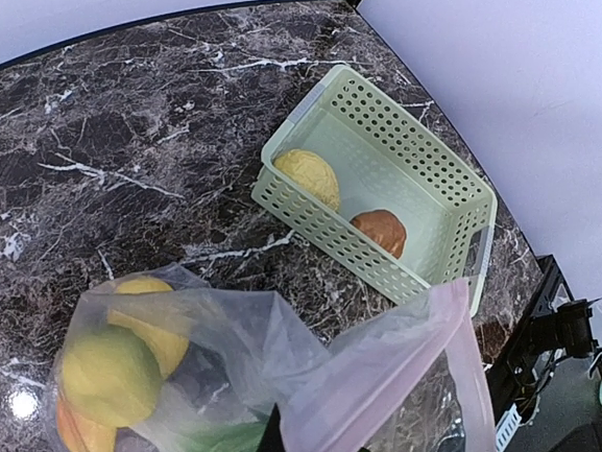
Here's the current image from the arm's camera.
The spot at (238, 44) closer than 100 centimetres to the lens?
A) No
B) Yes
B) Yes
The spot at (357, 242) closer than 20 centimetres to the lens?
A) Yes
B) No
B) No
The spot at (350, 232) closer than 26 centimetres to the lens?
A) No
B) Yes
A) No
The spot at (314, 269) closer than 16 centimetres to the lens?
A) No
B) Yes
A) No
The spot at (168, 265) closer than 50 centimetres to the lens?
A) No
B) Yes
B) Yes
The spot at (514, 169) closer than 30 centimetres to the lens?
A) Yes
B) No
B) No
